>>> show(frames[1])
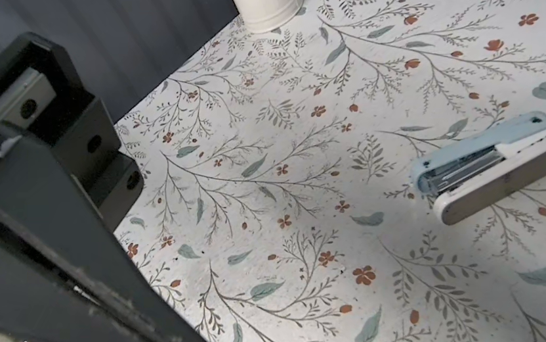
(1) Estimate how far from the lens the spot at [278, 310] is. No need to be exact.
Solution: about 36 centimetres
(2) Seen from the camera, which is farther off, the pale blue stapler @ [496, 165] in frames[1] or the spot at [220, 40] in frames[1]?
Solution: the spot at [220, 40] in frames[1]
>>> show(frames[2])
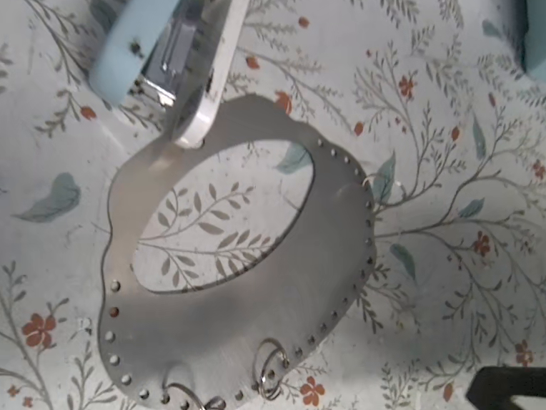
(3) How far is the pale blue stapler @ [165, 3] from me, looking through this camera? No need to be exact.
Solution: about 20 centimetres
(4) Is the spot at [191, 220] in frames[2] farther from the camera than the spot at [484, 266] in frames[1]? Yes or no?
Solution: no
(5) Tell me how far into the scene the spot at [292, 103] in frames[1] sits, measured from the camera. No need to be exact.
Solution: about 52 centimetres
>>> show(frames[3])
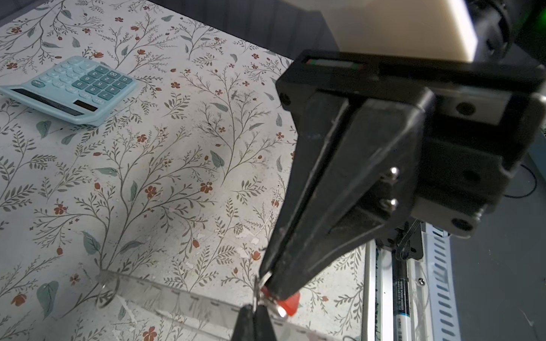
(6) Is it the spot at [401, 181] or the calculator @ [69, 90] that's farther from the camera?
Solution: the calculator @ [69, 90]
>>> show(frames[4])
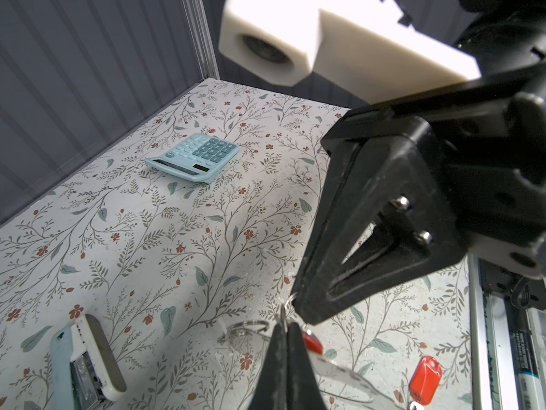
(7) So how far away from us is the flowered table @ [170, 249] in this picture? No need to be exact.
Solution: about 37 centimetres
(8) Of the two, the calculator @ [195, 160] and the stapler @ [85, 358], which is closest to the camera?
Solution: the stapler
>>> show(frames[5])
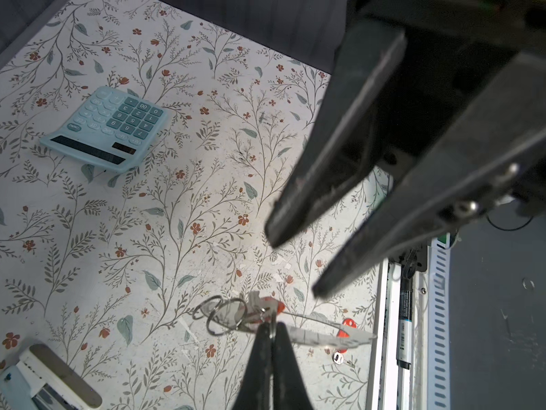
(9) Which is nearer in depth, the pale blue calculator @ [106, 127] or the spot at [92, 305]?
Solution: the spot at [92, 305]
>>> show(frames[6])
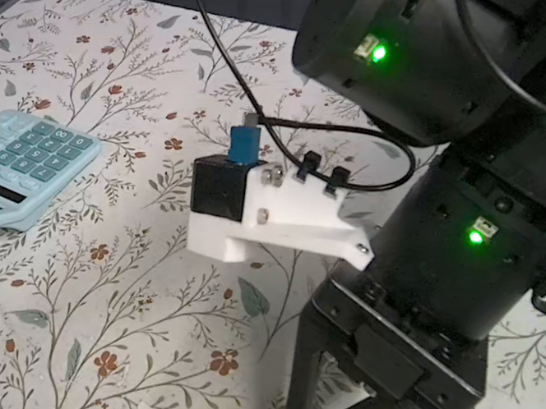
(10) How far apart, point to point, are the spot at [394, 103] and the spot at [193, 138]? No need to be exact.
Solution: about 31 centimetres
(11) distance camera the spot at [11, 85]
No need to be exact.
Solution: about 55 centimetres
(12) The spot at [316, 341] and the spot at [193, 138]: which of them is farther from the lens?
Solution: the spot at [193, 138]
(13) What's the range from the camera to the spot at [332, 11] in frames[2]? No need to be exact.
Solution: about 30 centimetres
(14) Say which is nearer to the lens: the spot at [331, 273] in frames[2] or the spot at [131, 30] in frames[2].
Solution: the spot at [131, 30] in frames[2]
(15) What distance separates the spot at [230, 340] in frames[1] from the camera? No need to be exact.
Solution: about 36 centimetres
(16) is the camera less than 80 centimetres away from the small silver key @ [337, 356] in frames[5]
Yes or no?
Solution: yes
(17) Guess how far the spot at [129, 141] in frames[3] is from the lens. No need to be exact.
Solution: about 37 centimetres
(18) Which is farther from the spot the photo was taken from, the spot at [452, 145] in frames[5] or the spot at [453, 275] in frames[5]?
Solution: the spot at [453, 275] in frames[5]
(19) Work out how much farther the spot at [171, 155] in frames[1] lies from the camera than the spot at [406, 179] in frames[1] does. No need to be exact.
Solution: about 16 centimetres
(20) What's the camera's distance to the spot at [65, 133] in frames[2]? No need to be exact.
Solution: about 19 centimetres
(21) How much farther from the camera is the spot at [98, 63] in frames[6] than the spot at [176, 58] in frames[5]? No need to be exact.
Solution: 12 centimetres
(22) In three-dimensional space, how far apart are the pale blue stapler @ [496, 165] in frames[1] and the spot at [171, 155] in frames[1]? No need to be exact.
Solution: about 36 centimetres
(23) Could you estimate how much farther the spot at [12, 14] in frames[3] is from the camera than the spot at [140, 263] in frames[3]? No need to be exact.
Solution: about 16 centimetres
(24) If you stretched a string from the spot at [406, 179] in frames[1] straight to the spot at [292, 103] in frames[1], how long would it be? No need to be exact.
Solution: about 18 centimetres
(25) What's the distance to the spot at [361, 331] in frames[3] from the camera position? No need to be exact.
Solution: about 32 centimetres
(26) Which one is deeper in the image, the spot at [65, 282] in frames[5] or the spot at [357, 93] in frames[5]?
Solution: the spot at [65, 282] in frames[5]
